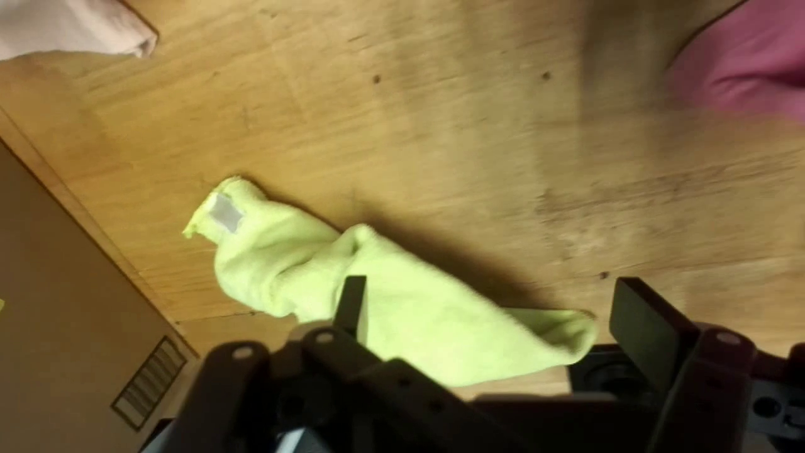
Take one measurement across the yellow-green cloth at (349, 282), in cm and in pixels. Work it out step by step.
Real size ≈ 27.6 cm
Endpoints: (191, 219), (556, 365)
Size in pixels = √((556 − 191)² + (365 − 219)²) = 393 px
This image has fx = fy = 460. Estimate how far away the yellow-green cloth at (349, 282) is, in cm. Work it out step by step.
Distance = focal length × real size ÷ size in pixels = 460 × 27.6 ÷ 393 = 32.3 cm
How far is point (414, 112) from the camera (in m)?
0.269
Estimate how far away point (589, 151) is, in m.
0.264
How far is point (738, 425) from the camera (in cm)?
8.0
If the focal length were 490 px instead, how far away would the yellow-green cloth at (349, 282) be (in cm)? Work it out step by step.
Distance = focal length × real size ÷ size in pixels = 490 × 27.6 ÷ 393 = 34.4 cm
